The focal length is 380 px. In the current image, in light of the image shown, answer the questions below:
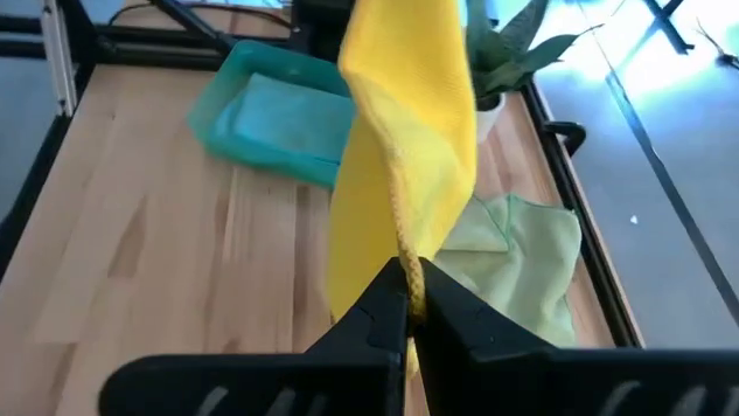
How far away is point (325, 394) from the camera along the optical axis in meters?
0.04

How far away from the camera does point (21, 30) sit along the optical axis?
0.59 meters

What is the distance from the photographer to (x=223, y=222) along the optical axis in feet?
1.60

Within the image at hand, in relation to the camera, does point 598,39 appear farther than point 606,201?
Yes

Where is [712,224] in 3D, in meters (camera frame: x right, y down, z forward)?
(1.611, 0.080, 1.735)

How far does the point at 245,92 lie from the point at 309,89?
9.7cm

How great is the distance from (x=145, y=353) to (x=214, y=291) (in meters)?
0.09

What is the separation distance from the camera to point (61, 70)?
20.59 inches

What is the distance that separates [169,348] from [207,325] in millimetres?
42

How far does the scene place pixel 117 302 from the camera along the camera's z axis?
42.1cm

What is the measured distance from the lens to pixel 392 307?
0.242 ft

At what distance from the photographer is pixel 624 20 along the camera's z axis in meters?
2.51

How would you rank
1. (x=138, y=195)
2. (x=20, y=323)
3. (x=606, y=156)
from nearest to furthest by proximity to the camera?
(x=20, y=323)
(x=138, y=195)
(x=606, y=156)

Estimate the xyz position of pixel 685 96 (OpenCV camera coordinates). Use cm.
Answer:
(187.1, -65.9, 218.9)

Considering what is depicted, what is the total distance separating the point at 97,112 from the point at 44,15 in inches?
5.09

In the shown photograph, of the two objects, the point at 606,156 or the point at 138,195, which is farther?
the point at 606,156

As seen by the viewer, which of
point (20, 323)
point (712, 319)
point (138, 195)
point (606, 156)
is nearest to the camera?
point (20, 323)

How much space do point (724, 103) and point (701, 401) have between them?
3.07m

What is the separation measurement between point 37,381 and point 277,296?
0.786 ft

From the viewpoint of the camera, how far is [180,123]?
21.79 inches

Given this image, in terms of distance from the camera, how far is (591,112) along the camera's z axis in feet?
6.61

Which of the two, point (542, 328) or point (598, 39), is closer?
point (542, 328)

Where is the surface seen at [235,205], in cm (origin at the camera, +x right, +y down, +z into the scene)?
(-17.7, -0.4, 50.1)
